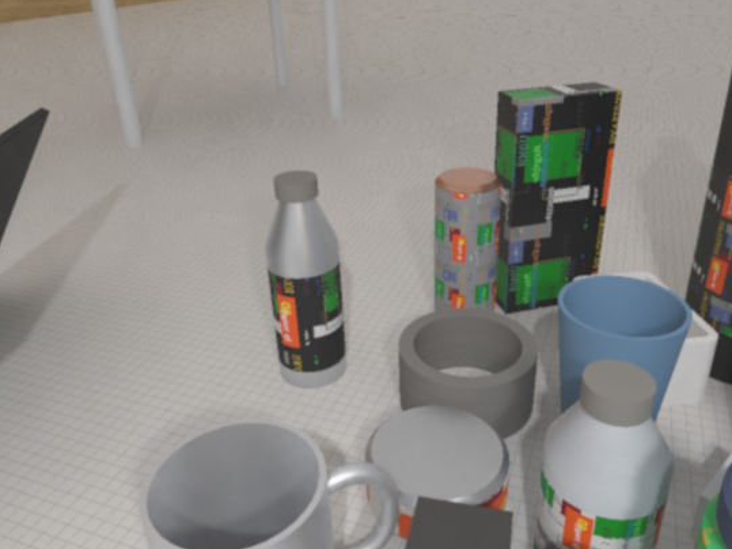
[INFO] the mug near (253, 504) depth from viewpoint: 337mm
[INFO] point (512, 507) depth from viewpoint: 377mm
[INFO] point (140, 122) depth from viewpoint: 1262mm
